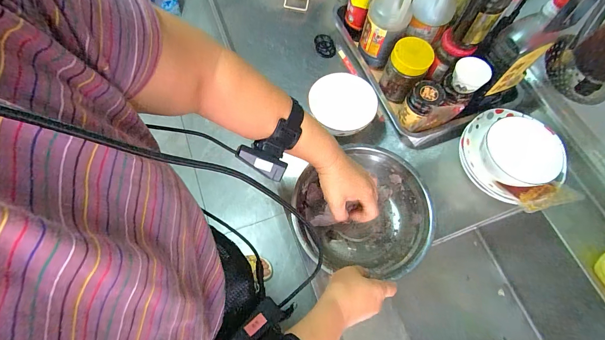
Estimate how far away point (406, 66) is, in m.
0.571
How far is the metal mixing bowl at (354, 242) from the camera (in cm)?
52.3
